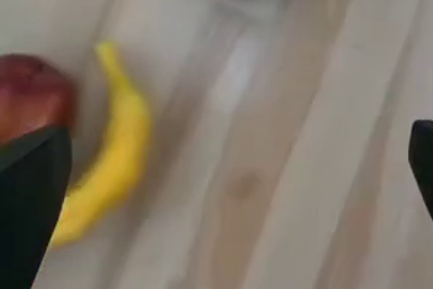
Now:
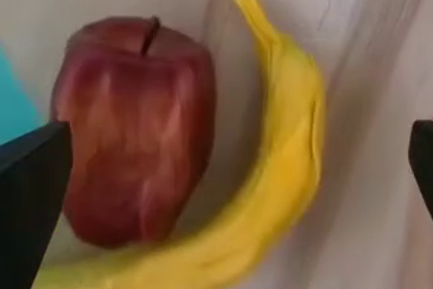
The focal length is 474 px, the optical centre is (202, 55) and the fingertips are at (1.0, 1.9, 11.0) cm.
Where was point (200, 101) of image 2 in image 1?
[61, 114]
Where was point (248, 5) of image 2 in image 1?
[108, 56]
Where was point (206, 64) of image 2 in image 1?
[68, 91]
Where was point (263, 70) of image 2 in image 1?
[110, 101]
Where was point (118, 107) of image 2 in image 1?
[8, 111]
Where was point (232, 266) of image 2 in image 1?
[70, 225]
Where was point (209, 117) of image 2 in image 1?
[69, 125]
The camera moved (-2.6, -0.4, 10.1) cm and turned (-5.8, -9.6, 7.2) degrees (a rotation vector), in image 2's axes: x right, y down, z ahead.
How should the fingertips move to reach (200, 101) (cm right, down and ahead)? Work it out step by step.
Same point in image 1: (61, 114)
Lens distortion: small
Corrected for the turn = (61, 114) rotated by (5.8, 9.6, -7.2) degrees = (150, 76)
Parallax in x = 150 − 200 = -50 px
Pixels from centre = 150 − 202 = -52 px
Depth = (focal length × move right − pixels from centre × move ahead) / parallax = (474 × (-2.6) − (-52) × 10.1) / (-50) = (-1232.4 − (-525.2)) / (-50) = -707.2 / (-50) = 14.1 cm
Right of the camera = (x − centre x) × depth / focal length = (200 − 202) × 14.1 / 474 = -0.1 cm
Down from the camera = (y − centre y) × depth / focal length = (101 − 55) × 14.1 / 474 = 1.4 cm
Offset = (right, down, depth) − fingertips = (-0.1, 1.4, 14.1) − (1.0, 1.9, 11.0) = (-1.1, -0.5, 3.1) cm
Between the fingers? no
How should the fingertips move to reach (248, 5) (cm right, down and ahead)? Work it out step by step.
Same point in image 1: (108, 56)
Lens distortion: small
Corrected for the turn = (108, 56) rotated by (5.8, 9.6, -7.2) degrees = (186, 15)
Parallax in x = 186 − 248 = -62 px
Pixels from centre = 186 − 202 = -16 px
Depth = (focal length × move right − pixels from centre × move ahead) / parallax = (474 × (-2.6) − (-16) × 10.1) / (-62) = (-1232.4 − (-161.6)) / (-62) = -1070.8 / (-62) = 17.3 cm
Right of the camera = (x − centre x) × depth / focal length = (248 − 202) × 17.3 / 474 = 1.7 cm
Down from the camera = (y − centre y) × depth / focal length = (5 − 55) × 17.3 / 474 = -1.8 cm
Offset = (right, down, depth) − fingertips = (1.7, -1.8, 17.3) − (1.0, 1.9, 11.0) = (0.7, -3.7, 6.3) cm
Between the fingers? no
